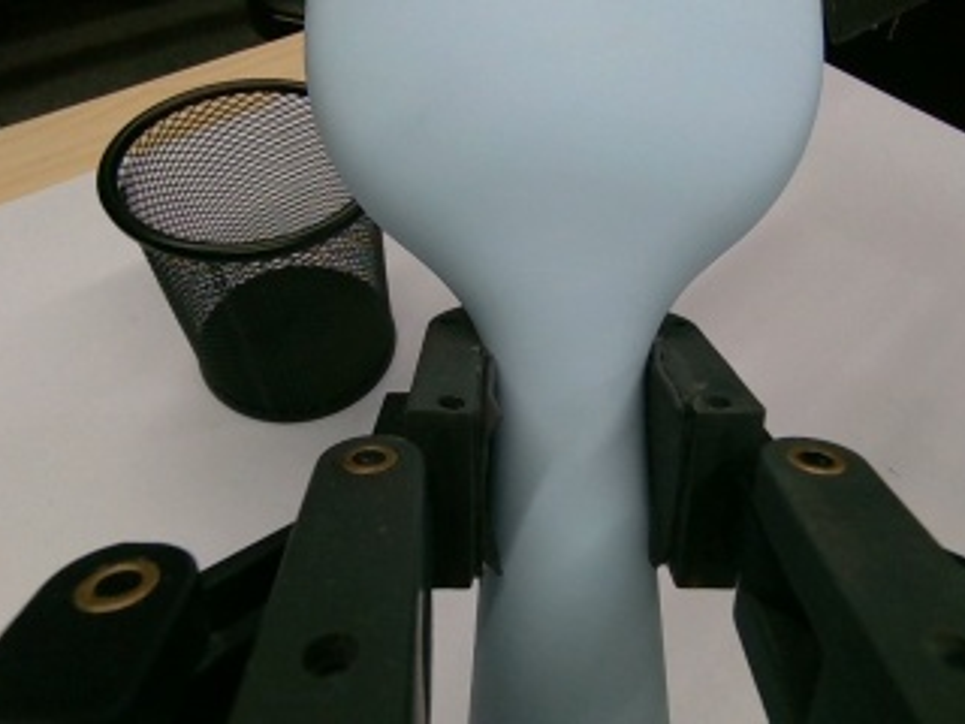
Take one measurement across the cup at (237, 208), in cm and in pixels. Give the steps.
Actual span ≈ 12.4 cm
Opposite edges: (179, 97), (339, 405)
Span in the image = √((339 - 179)² + (405 - 97)²) = 347 px
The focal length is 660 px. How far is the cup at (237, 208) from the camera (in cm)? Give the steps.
Distance from the camera = focal length × actual span / span in the image = 660 × 12.4 / 347 = 23.6 cm
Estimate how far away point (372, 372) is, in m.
0.274
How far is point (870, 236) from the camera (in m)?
0.362
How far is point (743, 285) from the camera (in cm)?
33.1
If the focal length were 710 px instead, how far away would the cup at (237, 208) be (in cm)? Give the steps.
Distance from the camera = focal length × actual span / span in the image = 710 × 12.4 / 347 = 25.4 cm
